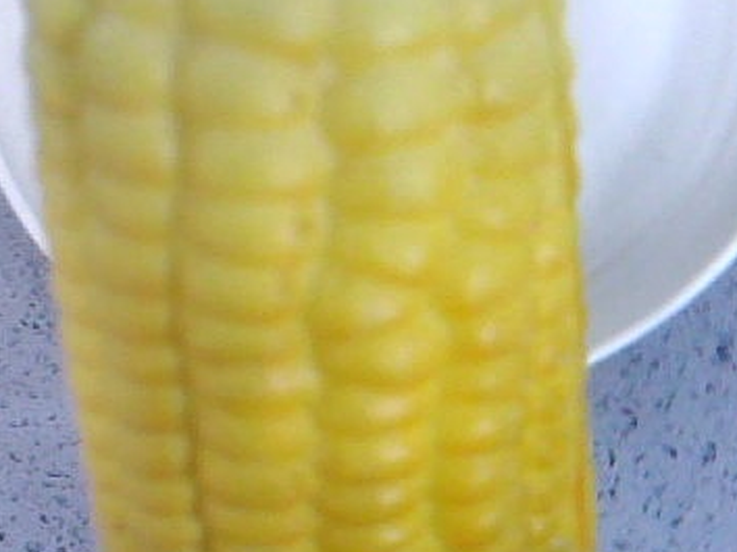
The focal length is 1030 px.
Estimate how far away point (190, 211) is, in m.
0.072
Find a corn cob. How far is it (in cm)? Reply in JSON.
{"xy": [309, 163], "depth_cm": 7.1}
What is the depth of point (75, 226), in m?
0.076
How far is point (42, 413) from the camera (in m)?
0.257
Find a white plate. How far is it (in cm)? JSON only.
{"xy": [713, 48], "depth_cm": 23.4}
